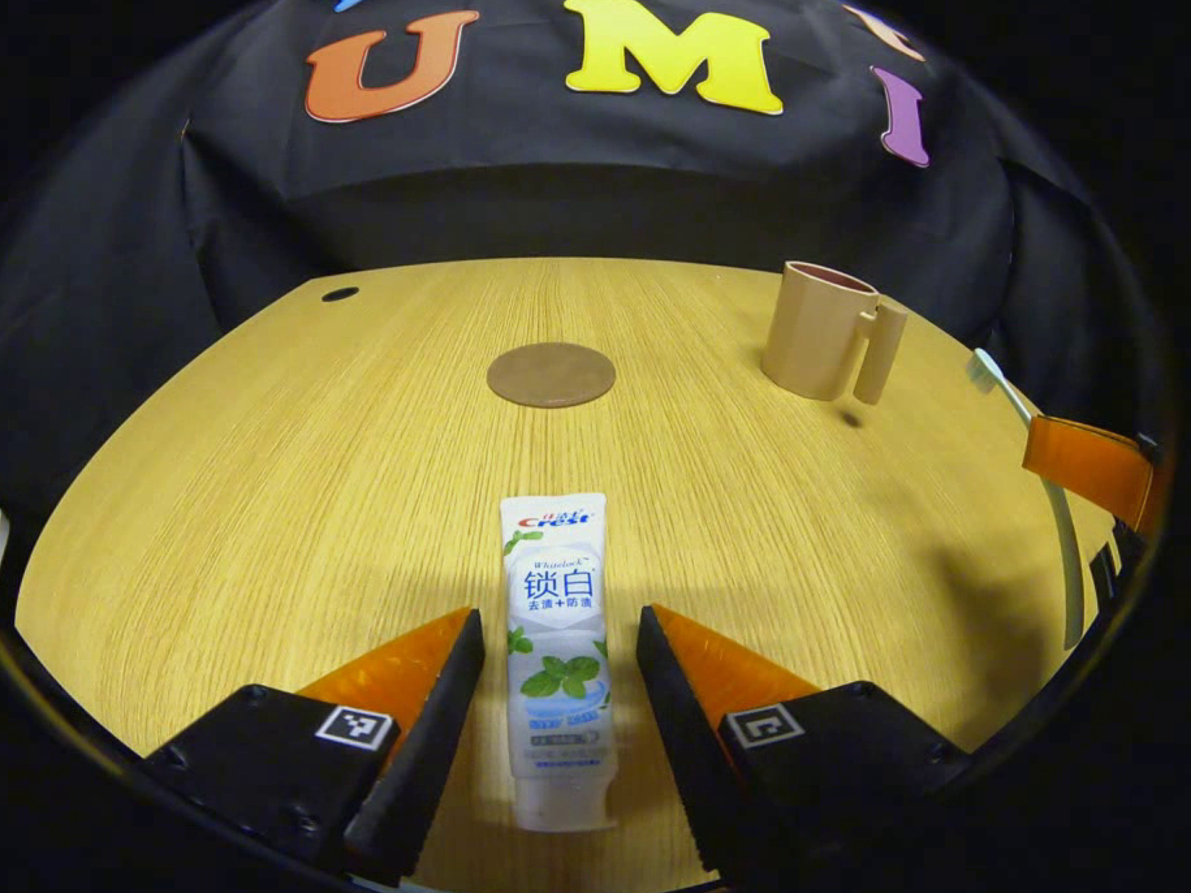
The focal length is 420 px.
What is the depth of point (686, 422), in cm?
25.1
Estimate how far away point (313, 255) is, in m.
0.510
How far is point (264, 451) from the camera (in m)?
0.220
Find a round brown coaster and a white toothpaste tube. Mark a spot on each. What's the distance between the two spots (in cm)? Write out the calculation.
Round brown coaster: pixel (551, 374), depth ≈ 29.2 cm
White toothpaste tube: pixel (556, 650), depth ≈ 13.0 cm
Offset across the image ≈ 14.1 cm
Depth offset = 29.2 − 13.0 = 16.2 cm
Straight-line distance = √(offset across the image² + depth offset²) = √(14.1² + 16.2²) = 21.5 cm
